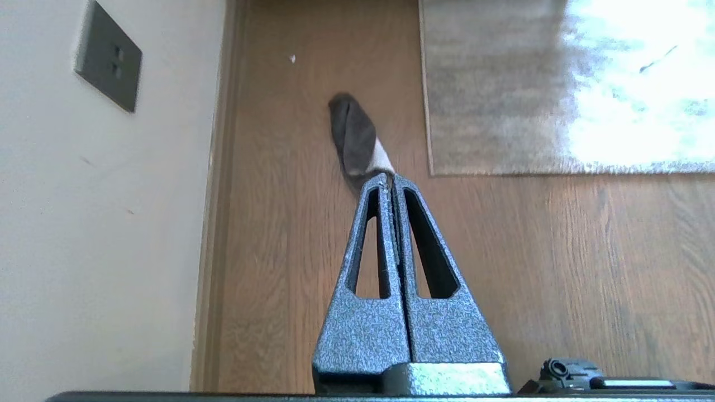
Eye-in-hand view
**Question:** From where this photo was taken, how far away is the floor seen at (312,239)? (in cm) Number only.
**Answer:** 69.5

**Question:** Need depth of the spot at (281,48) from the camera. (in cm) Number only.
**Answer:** 78.9

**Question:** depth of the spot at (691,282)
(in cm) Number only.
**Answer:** 66.7

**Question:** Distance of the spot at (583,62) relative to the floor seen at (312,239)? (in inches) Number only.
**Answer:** 27.0

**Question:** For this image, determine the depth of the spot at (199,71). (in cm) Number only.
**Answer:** 60.5

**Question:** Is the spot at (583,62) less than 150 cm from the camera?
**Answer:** Yes

